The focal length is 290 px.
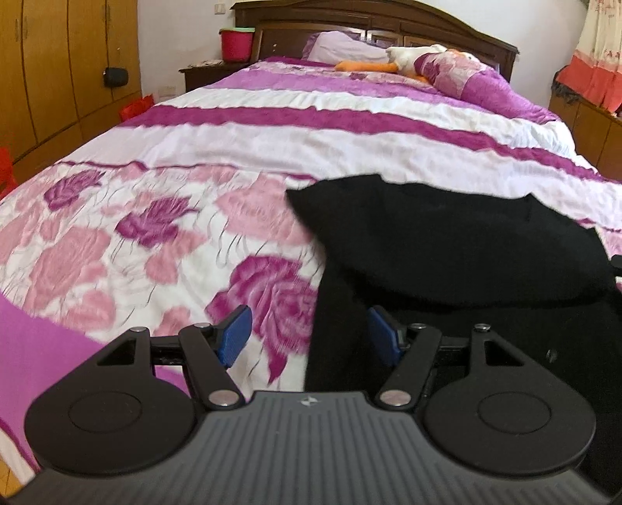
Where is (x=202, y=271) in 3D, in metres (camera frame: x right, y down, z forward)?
(-0.088, 0.022, 0.224)

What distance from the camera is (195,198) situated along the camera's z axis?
30.9 centimetres

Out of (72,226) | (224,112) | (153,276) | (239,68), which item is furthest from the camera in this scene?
(239,68)

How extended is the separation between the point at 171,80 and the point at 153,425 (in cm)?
266.3

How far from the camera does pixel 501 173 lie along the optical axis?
0.413 meters

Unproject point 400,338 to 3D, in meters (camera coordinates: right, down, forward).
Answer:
(0.033, 0.035, 0.101)

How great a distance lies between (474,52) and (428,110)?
5.316 ft

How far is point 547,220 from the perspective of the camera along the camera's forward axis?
0.315 m

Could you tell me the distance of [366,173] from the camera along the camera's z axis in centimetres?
36.9

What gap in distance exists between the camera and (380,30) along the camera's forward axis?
1.591 m

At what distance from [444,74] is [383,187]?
1.022 meters

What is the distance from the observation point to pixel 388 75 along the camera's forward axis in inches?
47.04

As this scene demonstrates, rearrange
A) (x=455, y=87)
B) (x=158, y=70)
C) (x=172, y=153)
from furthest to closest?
(x=158, y=70) > (x=455, y=87) > (x=172, y=153)

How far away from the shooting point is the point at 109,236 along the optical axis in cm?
25.5

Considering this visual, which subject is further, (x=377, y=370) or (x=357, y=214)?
(x=357, y=214)

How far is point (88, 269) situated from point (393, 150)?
0.441 meters

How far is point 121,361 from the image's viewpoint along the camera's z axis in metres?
0.075

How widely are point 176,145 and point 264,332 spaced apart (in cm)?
39.8

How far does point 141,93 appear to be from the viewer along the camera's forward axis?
2016 mm

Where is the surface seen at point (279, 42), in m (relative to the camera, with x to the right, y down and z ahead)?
(-0.212, -1.383, 1.648)

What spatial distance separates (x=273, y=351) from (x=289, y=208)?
6.57 inches

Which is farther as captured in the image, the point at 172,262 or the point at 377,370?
the point at 172,262
